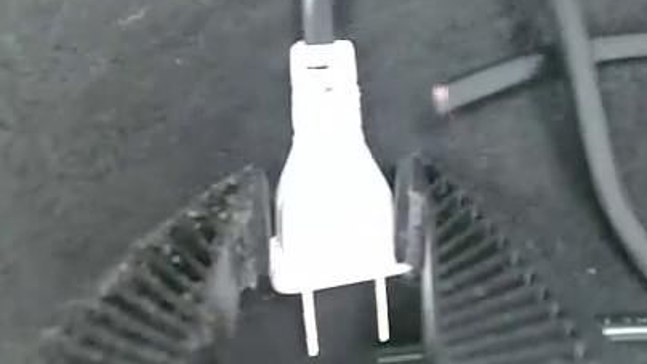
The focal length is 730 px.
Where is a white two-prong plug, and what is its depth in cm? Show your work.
Pixel: (333, 239)
Edge pixels: (276, 205), (386, 182)
Apparent size = √((386 - 276)² + (205 - 182)²) = 112 px
Physical size ≈ 1.7 cm
Distance = focal length · physical size / apparent size = 730 · 1.7 / 112 = 11.1 cm
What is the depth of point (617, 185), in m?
0.125
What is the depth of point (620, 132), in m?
0.125
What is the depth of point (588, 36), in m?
0.121
